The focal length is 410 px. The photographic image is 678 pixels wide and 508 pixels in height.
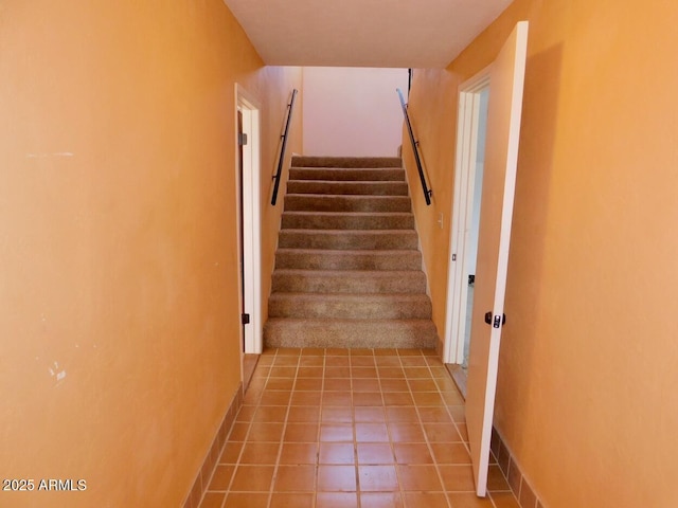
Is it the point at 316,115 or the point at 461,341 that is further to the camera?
the point at 316,115

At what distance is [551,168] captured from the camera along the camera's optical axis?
1.60 metres

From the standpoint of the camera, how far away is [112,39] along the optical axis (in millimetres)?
1047

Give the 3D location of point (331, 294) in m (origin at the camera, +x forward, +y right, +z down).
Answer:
(3.75, -0.07, 0.37)

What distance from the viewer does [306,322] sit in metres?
3.47

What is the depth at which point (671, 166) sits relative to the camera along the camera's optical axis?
1.01m

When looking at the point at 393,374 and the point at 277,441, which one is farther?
the point at 393,374

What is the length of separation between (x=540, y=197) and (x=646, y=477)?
3.35 ft

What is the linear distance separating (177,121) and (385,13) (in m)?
1.24

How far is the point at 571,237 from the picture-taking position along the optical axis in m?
1.45

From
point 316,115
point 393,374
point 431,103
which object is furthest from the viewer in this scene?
point 316,115

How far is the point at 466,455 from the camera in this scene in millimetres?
2127

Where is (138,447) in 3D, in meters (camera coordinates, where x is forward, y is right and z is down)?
(1.25, -0.62, 0.59)

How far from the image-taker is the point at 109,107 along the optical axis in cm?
104

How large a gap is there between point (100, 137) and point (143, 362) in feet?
2.24

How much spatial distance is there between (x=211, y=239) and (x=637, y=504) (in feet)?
5.91

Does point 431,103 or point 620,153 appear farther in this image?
point 431,103

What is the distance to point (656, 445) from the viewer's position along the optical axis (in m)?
1.04

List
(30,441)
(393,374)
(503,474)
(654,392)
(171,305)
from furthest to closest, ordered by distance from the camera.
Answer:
(393,374) > (503,474) > (171,305) > (654,392) > (30,441)

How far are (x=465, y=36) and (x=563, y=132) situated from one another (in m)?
1.24

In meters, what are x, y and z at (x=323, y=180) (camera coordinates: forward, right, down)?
(5.11, -0.19, -0.92)

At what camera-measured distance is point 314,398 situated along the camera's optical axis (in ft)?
8.75

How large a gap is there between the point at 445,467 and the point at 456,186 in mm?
1771
